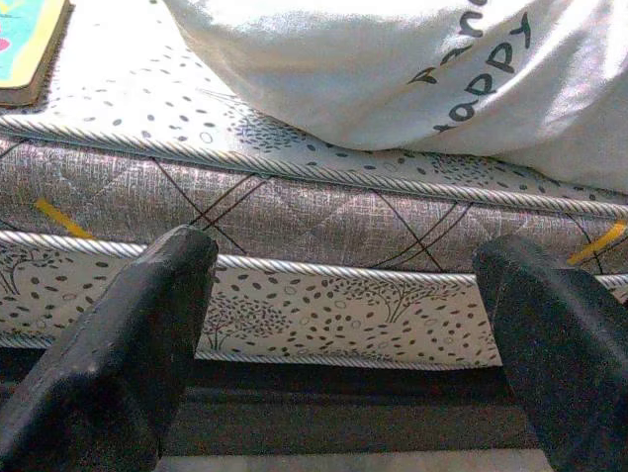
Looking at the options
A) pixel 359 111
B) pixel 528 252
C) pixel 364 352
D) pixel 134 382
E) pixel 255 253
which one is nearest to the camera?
pixel 134 382

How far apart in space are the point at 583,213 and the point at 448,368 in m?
0.203

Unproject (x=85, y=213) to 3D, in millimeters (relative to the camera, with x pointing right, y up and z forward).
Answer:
(-143, 14, 252)

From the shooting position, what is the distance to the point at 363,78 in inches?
8.89

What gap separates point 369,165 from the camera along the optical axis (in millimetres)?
287

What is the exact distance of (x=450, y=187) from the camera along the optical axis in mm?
276

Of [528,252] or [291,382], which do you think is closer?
[528,252]

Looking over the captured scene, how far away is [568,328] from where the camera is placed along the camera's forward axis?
0.222 ft

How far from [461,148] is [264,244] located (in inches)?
6.08

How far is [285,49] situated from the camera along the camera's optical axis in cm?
20.9

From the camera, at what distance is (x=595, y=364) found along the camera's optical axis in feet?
0.202

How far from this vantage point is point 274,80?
223mm

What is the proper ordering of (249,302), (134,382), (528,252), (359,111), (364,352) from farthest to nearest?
(364,352), (249,302), (359,111), (528,252), (134,382)

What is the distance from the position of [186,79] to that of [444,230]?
0.229m

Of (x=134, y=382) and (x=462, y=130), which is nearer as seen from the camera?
(x=134, y=382)

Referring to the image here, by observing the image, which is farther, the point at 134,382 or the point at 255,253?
the point at 255,253

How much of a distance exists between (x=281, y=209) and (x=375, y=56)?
10.7cm

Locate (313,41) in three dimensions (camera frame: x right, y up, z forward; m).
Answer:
(0.000, 0.101, 0.207)

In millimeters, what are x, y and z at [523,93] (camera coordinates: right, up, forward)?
(127, 86, 243)

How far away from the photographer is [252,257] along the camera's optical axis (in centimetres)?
27.7

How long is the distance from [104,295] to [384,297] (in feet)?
0.874

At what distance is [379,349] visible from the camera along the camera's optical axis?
0.380 meters

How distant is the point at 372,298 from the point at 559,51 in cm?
20.1
